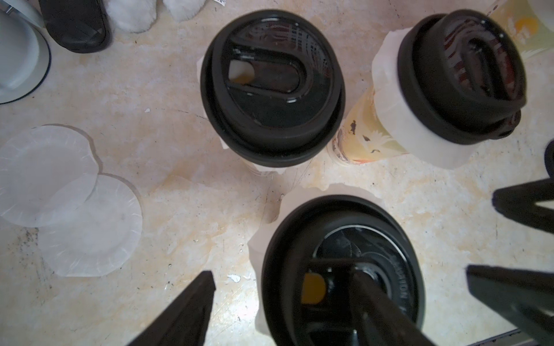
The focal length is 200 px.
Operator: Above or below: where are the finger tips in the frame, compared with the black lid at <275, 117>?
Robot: Below
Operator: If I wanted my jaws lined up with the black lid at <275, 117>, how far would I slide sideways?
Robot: Left 0.2 centimetres
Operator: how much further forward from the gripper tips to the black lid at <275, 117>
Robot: 4.1 centimetres
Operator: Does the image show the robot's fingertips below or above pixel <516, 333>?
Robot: Above
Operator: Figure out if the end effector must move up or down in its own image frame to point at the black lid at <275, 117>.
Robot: Up
